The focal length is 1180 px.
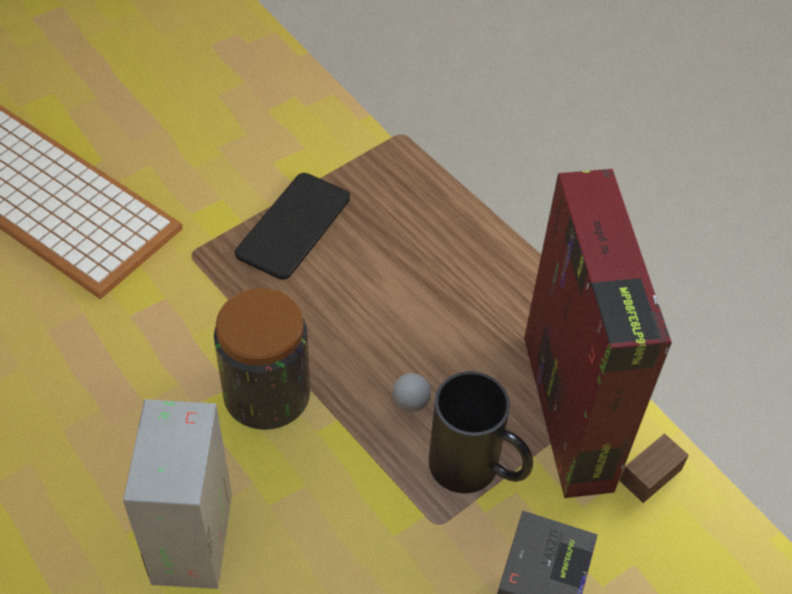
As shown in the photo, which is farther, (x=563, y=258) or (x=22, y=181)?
(x=22, y=181)

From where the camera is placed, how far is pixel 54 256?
1.306 meters

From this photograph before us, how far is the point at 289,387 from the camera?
1.145 m

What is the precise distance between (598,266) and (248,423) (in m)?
0.400

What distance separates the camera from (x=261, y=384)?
3.682 ft

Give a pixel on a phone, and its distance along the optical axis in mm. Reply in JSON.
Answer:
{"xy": [292, 226], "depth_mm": 1350}

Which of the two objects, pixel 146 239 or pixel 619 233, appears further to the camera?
pixel 146 239

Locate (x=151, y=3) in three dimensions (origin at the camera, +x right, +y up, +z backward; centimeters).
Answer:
(-33.0, 39.6, -159.1)

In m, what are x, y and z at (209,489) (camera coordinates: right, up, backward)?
(-0.160, -0.165, -1.010)

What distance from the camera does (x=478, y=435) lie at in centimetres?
107.1

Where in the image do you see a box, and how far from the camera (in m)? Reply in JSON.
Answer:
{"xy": [179, 493], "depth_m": 0.964}

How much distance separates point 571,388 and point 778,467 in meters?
0.925

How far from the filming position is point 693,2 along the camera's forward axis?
101.12 inches

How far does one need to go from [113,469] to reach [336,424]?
22.6 cm

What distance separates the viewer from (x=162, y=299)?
50.90 inches

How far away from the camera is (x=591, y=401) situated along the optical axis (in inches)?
40.43

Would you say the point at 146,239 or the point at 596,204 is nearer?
the point at 596,204

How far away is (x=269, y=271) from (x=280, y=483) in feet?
0.858

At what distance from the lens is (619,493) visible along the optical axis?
1.167 m
